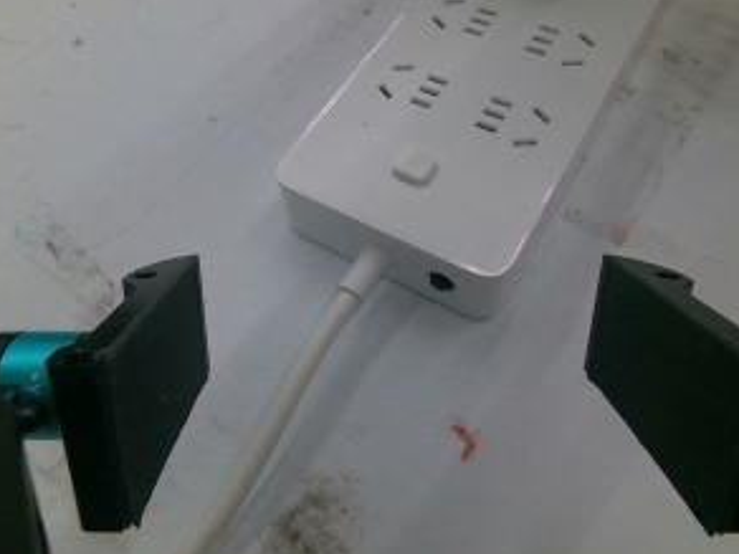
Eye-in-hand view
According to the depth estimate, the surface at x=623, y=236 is 199 millimeters from the camera.
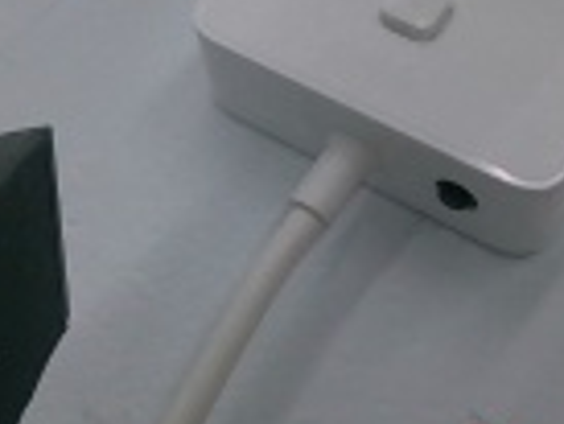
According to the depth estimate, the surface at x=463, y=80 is 173 millimeters from the camera.
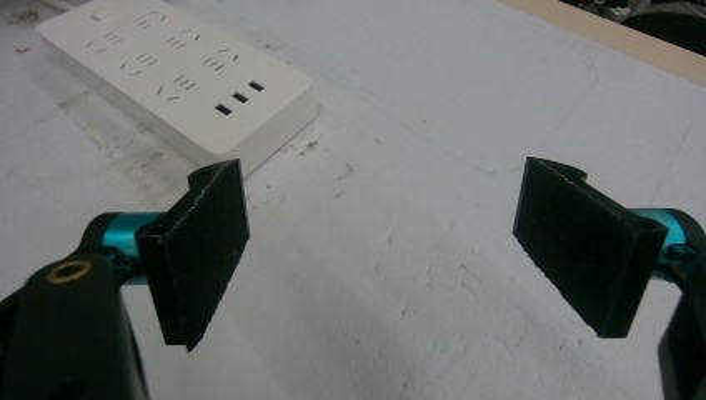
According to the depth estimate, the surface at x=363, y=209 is 218 millimeters from the camera.
